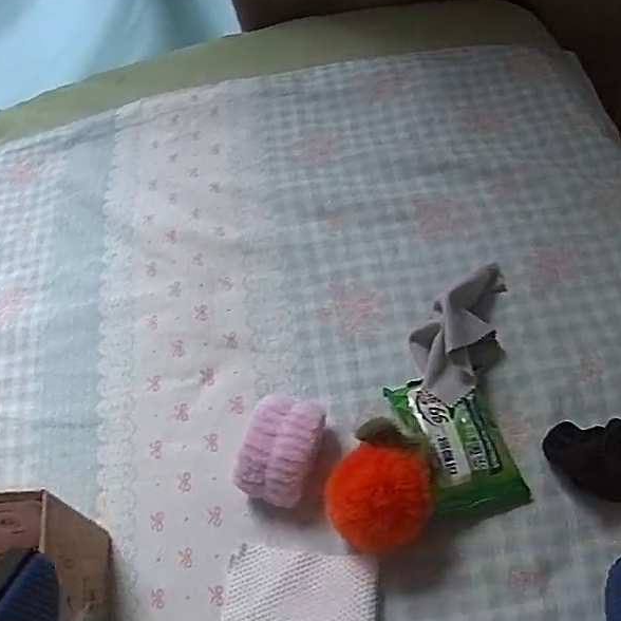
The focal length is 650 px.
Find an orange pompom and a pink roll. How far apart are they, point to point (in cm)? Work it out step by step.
Orange pompom: at (377, 495), depth ≈ 40.7 cm
Pink roll: at (280, 445), depth ≈ 45.6 cm
Difference in the image plane ≈ 7.0 cm
Depth difference = 45.6 - 40.7 = 4.9 cm
Total distance = sqrt(difference in the image plane^2 + depth difference^2) = sqrt(7.0^2 + 4.9^2) = 8.5 cm
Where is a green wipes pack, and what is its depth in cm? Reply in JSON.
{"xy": [465, 448], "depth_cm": 44.2}
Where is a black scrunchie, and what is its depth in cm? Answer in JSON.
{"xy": [599, 458], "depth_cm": 41.3}
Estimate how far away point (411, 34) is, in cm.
72.8
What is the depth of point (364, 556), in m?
0.442
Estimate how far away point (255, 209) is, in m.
0.618
